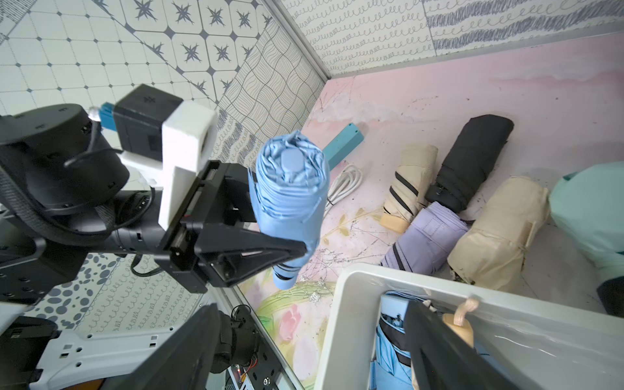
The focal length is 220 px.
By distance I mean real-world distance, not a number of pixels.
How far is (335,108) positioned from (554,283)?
0.597 m

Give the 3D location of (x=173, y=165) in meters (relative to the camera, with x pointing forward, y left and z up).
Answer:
(0.133, 0.083, 0.015)

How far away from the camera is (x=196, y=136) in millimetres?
122

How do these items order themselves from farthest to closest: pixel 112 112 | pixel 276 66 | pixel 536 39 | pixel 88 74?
pixel 276 66, pixel 88 74, pixel 536 39, pixel 112 112

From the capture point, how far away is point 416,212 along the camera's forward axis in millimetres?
383

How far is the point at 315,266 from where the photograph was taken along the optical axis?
494 mm

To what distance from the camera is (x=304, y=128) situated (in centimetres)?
76.3

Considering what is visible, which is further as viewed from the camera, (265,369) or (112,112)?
(265,369)

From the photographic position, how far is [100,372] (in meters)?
0.332

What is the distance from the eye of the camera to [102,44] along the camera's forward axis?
0.465 m

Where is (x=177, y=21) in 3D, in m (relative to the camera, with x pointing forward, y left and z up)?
(0.538, 0.325, 0.390)

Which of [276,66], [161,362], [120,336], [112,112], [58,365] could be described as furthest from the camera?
[276,66]

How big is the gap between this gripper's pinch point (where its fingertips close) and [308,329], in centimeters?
40.4

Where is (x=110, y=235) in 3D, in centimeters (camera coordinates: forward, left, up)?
(19.0, 17.3, -3.7)

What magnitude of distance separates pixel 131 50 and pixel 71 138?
494 mm

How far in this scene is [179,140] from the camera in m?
0.122

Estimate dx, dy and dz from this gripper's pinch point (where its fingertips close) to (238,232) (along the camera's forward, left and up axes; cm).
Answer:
(7.2, 5.5, 2.1)

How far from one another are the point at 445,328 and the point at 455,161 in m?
0.350

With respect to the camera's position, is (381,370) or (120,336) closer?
(381,370)

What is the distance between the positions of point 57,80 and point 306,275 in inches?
24.93

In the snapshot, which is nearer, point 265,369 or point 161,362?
point 161,362

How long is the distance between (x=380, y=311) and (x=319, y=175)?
272 mm

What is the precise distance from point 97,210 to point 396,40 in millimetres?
678

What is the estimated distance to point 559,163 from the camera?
30.7cm

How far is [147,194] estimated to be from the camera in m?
0.201

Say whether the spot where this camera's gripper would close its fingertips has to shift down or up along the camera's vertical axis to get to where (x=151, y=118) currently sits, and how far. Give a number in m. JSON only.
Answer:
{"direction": "up", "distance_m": 0.087}

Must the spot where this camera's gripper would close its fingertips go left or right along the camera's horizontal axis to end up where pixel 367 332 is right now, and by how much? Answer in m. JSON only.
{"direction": "right", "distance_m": 0.081}
